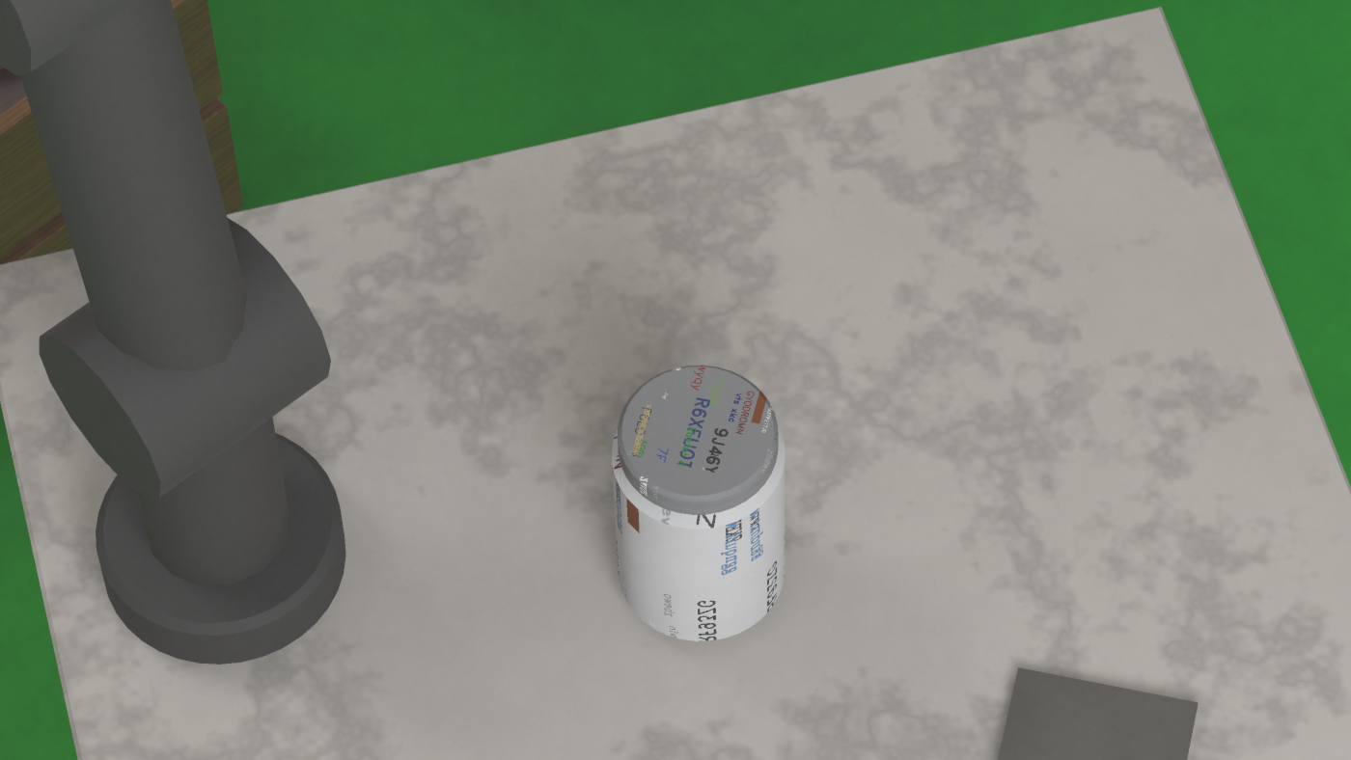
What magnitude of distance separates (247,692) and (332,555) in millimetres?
73

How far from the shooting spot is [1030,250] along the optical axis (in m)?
2.272

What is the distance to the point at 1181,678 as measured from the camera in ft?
7.039

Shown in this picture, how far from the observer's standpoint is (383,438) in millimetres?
2222

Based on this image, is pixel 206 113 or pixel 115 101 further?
pixel 206 113

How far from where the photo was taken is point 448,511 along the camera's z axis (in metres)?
2.200

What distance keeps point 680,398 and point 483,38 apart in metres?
1.190

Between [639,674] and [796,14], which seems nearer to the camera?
[639,674]

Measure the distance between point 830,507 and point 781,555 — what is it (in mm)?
64

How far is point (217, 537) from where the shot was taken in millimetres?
2105

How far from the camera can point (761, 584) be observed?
2.133 meters

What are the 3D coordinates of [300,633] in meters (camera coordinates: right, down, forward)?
(-0.171, 0.116, 2.158)

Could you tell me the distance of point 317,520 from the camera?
7.079 feet

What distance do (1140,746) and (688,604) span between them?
0.697 feet

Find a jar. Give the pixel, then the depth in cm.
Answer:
(700, 502), 205.6 cm

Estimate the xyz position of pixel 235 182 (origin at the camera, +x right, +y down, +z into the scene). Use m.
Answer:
(-0.291, -0.131, 3.128)

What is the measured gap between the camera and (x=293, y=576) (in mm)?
2142
